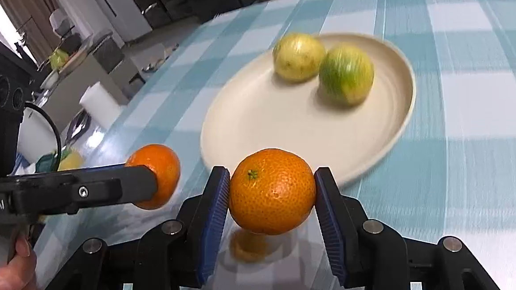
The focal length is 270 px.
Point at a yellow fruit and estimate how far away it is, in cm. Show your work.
Position in the image: (298, 53)
Opposite edges: (285, 79), (308, 34)
Apparent span = √((308 − 285)² + (79 − 34)²) = 51 px
Actual span ≈ 5.0 cm
Distance from the camera = focal length × actual span / apparent span = 270 × 5.0 / 51 = 26.5 cm
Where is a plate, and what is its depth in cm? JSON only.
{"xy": [259, 111], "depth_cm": 28.0}
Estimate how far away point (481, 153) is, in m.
0.149
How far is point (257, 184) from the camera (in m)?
0.108
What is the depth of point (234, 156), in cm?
24.4
